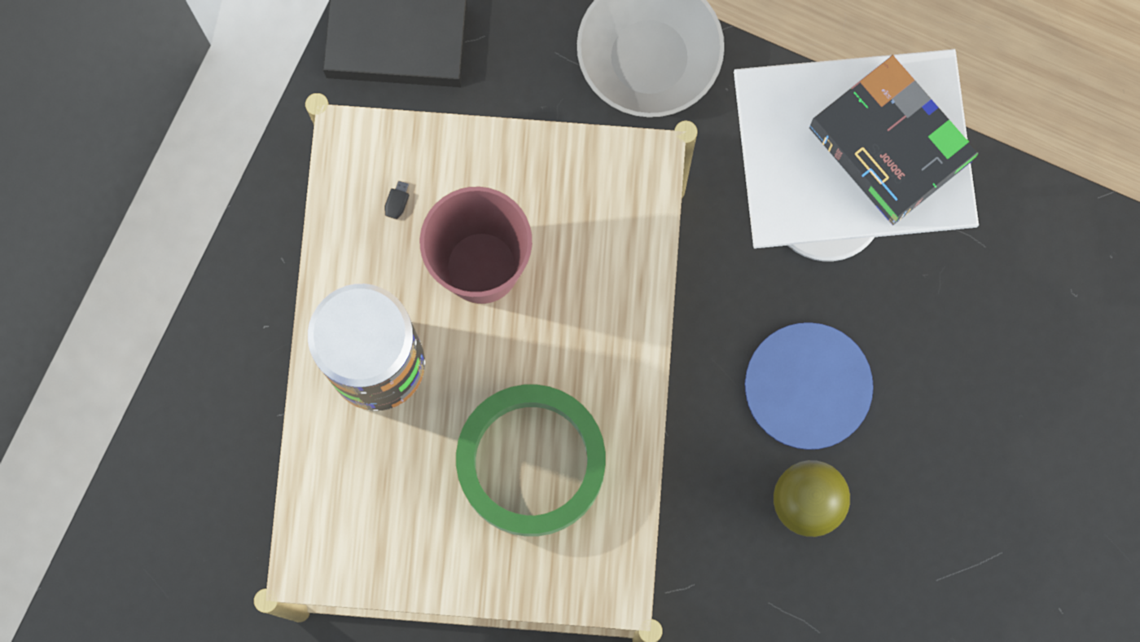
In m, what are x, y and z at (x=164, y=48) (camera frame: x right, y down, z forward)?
(-0.471, -0.316, 2.473)

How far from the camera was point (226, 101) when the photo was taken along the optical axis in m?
2.631

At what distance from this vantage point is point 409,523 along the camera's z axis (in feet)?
4.732

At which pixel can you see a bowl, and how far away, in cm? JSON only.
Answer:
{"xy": [651, 53], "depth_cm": 167.9}

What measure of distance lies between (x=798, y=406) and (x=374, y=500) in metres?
0.363

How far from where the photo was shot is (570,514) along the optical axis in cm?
141.9

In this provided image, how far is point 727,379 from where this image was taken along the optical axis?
1.637 meters

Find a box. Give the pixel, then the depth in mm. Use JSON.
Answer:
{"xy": [892, 139], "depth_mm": 1457}

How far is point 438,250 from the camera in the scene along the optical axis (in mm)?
1435

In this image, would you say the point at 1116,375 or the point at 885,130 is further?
the point at 1116,375

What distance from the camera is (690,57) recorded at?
1.677 meters

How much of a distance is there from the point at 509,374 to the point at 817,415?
287mm

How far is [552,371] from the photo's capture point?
4.791 feet

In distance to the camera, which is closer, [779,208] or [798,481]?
[779,208]

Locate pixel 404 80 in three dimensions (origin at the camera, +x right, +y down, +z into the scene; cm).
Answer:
(-13.0, -18.9, 167.0)

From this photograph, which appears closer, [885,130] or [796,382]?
[885,130]

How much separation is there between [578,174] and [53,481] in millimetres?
1268

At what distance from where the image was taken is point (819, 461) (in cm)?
159.3

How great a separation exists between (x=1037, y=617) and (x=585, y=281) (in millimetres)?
444
